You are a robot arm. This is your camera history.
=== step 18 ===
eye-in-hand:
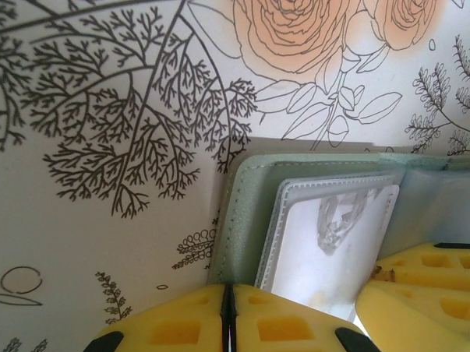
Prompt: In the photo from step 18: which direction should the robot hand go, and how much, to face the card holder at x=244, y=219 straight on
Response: Right by 0.4 centimeters / up by 2.7 centimeters

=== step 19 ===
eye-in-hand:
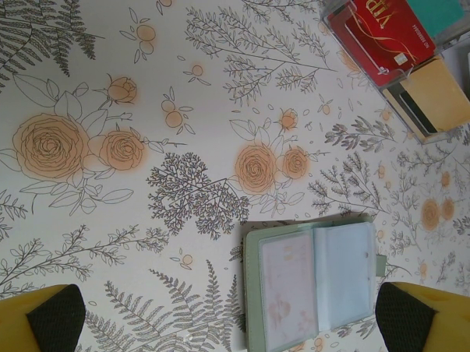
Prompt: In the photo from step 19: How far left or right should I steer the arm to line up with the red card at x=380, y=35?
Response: Right by 14.4 centimeters

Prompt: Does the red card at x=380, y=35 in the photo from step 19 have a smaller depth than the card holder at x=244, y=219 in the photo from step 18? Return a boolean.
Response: False

